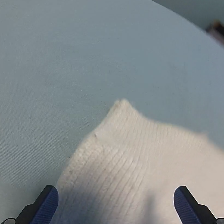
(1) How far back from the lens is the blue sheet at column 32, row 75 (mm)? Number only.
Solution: 209
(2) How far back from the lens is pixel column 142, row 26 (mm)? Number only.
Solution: 353
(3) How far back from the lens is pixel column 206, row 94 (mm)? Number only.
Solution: 293
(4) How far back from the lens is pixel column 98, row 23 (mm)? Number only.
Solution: 309
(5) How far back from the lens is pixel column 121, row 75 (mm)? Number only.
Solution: 249
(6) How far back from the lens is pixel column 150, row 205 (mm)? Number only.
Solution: 162
